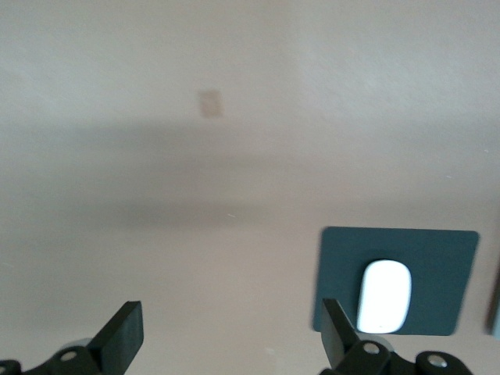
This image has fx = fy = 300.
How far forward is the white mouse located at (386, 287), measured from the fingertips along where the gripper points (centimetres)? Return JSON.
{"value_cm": 22.9}
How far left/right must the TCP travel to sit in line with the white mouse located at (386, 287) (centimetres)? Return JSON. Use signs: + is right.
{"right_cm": 18.7}
